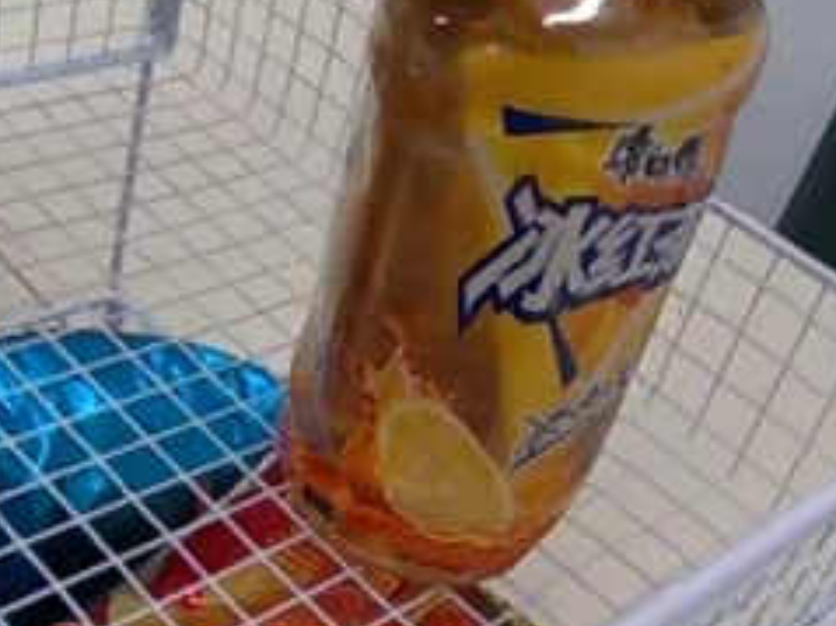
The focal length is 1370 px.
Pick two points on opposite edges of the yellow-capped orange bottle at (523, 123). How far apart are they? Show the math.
Real size ≈ 5.5 cm
Edge pixels: (373, 66), (707, 193)
Size in pixels = √((707 − 373)² + (193 − 66)²) = 357 px
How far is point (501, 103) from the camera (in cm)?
19.5
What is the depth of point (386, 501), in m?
0.24
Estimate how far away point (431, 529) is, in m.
0.24
